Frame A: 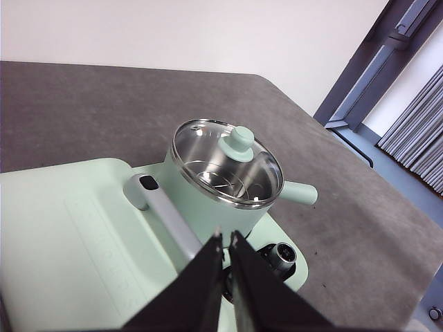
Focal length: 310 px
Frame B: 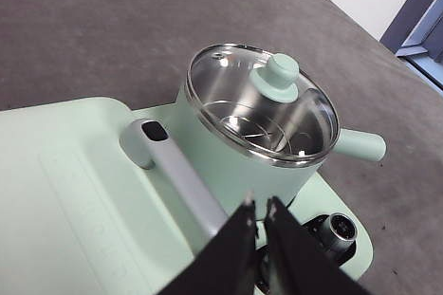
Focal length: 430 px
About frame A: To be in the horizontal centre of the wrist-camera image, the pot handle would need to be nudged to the left.
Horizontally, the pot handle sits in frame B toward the right.
